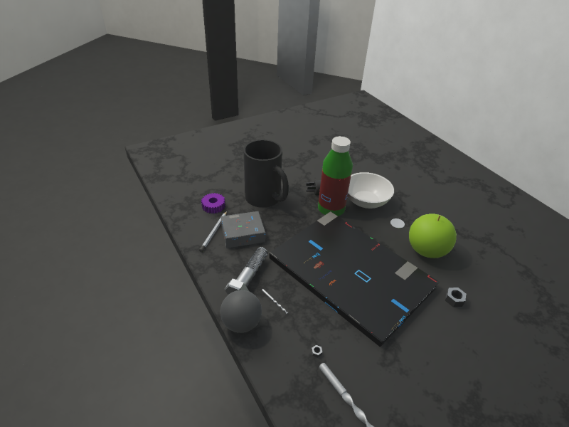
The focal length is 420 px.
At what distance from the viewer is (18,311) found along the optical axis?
1566mm

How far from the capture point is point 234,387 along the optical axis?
4.518ft

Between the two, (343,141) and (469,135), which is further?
(469,135)

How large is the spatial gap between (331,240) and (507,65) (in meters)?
0.491

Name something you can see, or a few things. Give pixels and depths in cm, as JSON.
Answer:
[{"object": "nut", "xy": [457, 294], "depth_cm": 63.2}, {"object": "book", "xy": [355, 275], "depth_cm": 64.3}, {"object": "pencil", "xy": [211, 234], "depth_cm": 70.9}, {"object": "bolt", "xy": [247, 272], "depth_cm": 62.5}]

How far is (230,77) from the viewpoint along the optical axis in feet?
8.454

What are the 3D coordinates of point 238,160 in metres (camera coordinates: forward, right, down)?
(0.891, -0.098, -0.114)

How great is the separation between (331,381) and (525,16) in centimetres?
70.8

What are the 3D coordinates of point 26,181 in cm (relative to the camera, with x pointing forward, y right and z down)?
(216.0, -134.0, -16.8)

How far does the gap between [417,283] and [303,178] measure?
325mm

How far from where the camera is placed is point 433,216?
0.673m

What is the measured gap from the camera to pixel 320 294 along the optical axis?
61.7 centimetres

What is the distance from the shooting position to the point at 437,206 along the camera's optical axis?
2.627 feet

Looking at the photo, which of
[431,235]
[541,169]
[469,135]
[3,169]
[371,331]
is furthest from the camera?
[3,169]

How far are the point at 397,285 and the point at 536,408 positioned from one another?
226 mm

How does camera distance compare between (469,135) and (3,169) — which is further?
(3,169)

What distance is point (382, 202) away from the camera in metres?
0.753

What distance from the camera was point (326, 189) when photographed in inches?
28.85
